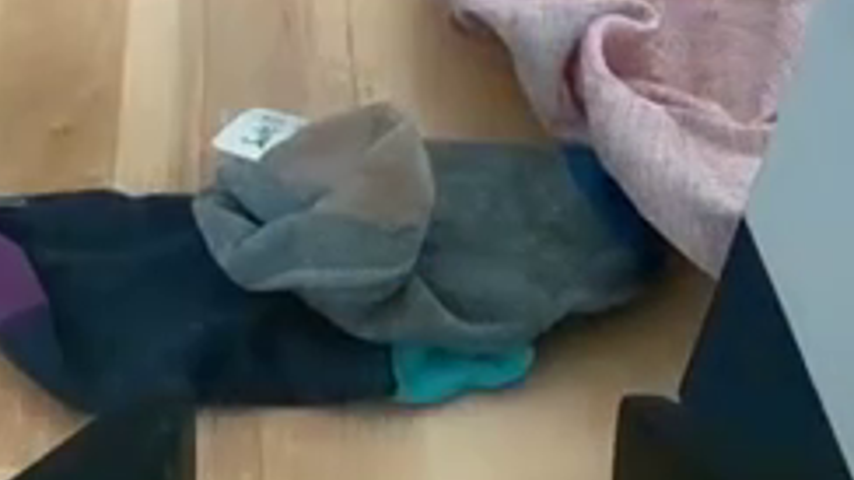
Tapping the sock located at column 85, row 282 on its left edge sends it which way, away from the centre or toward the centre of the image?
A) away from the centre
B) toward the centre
B)
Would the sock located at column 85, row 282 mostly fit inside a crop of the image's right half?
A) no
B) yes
A)
